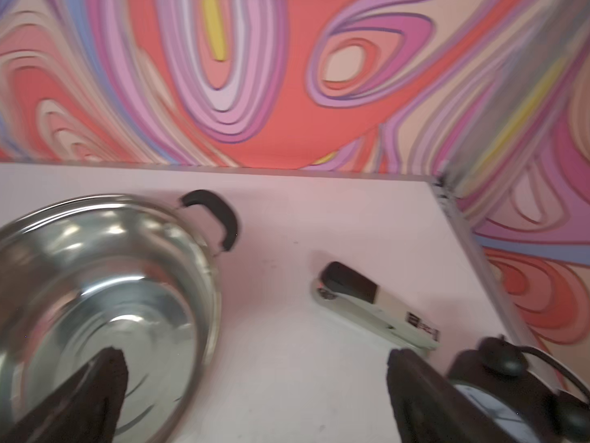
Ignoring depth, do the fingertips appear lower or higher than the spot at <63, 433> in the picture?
Higher.
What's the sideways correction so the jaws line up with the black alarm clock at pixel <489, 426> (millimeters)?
Right: 51 mm.
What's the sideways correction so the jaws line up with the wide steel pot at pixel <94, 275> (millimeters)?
Left: 206 mm.
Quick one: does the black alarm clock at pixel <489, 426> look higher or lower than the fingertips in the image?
Lower.
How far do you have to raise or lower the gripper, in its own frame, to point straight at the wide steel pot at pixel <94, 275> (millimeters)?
Down: 129 mm.
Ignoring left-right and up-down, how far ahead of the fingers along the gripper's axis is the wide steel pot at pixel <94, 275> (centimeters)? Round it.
Approximately 20 cm.
